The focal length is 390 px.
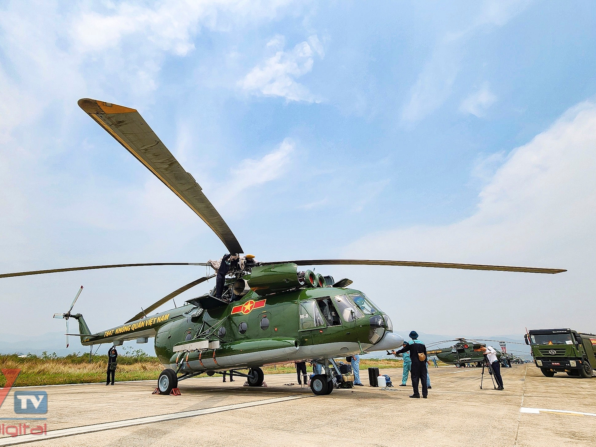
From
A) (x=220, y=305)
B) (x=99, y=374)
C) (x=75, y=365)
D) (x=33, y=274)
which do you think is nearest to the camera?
(x=33, y=274)

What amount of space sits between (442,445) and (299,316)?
19.3 feet

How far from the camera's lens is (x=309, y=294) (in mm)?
10552

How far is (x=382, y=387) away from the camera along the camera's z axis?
1336 cm

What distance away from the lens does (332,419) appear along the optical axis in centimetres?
637

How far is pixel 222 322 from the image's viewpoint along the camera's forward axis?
37.5ft

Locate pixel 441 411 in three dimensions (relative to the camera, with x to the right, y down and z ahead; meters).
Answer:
(2.70, 3.59, 7.56)

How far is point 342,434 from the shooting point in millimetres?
5125

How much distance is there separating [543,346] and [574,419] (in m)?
16.6

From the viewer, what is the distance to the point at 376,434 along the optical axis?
518 cm

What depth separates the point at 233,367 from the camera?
10.9 m

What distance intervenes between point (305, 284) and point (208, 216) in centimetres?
399

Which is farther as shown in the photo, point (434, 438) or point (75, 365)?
point (75, 365)

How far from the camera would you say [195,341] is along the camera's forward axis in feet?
37.3

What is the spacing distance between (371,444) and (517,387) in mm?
12737

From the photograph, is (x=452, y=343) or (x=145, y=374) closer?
(x=145, y=374)

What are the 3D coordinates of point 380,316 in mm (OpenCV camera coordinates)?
(2068, 2362, 9995)

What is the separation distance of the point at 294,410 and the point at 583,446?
4.36 m

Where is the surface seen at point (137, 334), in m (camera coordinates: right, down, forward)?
(-6.13, 4.27, 14.59)

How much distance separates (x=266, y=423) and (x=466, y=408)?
4631mm

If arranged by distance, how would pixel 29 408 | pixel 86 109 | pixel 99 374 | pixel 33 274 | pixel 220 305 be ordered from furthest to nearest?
pixel 99 374 > pixel 220 305 > pixel 33 274 > pixel 29 408 > pixel 86 109

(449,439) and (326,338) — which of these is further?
(326,338)

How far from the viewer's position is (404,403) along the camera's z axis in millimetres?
8922
